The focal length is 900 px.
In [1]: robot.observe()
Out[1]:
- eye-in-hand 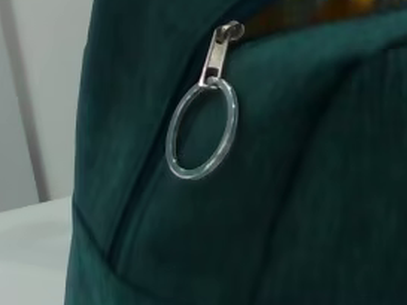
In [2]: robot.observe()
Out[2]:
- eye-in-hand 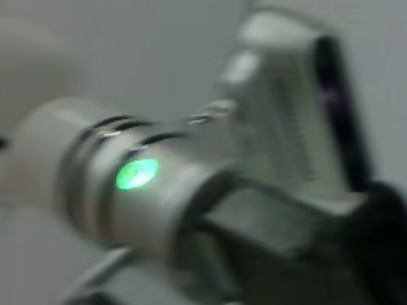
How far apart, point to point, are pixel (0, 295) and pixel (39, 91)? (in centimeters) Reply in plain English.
About 103.1 cm, straight-line.
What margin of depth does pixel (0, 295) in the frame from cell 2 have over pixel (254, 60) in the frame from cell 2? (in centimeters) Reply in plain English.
101.9 cm behind.
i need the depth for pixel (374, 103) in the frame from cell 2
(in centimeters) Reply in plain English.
89.8 cm from the camera.
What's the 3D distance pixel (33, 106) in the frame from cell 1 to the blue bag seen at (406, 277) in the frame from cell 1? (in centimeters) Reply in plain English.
roughly 122.4 cm
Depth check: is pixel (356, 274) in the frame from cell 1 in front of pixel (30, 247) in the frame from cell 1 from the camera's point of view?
yep
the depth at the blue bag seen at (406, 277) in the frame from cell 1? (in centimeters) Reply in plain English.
The camera is 22.5 cm from the blue bag seen at (406, 277) in the frame from cell 1.
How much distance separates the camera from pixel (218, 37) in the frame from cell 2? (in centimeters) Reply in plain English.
Approximately 139.3 cm.
